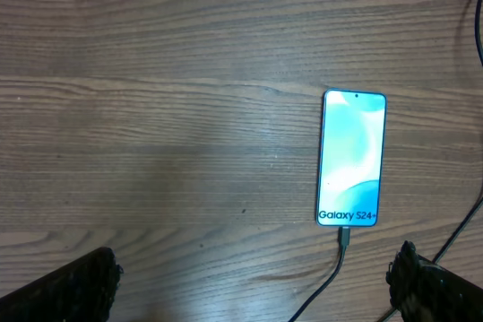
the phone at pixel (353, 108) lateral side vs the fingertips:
right
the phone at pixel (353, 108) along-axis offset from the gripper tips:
25.7 cm
